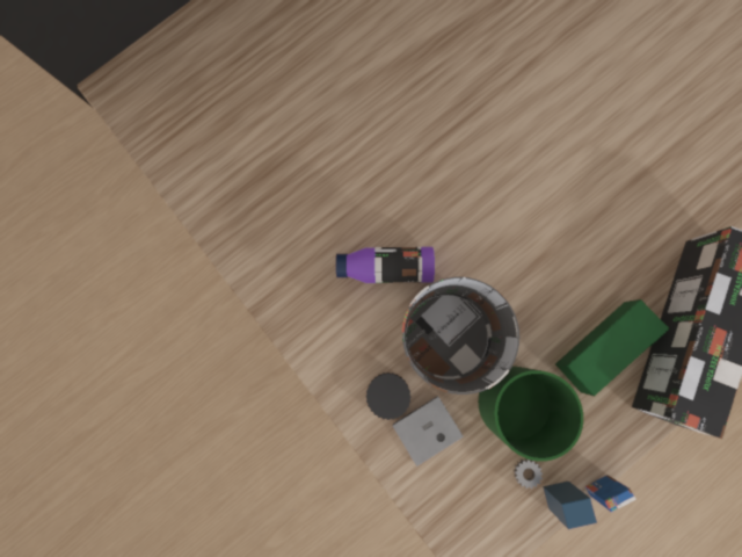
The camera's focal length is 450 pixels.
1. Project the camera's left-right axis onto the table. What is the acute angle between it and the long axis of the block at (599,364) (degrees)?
40 deg
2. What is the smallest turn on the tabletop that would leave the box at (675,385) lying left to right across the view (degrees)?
68 deg
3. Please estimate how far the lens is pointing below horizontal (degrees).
82 deg
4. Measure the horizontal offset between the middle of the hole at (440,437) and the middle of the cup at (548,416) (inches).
4 inches
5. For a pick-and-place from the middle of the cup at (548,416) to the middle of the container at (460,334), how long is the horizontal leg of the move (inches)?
4 inches
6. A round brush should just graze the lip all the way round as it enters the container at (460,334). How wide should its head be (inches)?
4 inches
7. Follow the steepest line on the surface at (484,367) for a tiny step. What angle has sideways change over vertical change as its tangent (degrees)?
5 deg
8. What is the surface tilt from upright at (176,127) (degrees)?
90 deg
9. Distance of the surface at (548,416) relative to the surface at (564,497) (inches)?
3 inches
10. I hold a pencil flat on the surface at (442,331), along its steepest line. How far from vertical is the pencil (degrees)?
90 deg
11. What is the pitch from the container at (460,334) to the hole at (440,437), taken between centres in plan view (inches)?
5 inches
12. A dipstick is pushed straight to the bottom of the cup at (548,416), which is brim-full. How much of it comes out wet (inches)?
3 inches
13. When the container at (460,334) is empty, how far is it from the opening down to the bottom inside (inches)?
4 inches
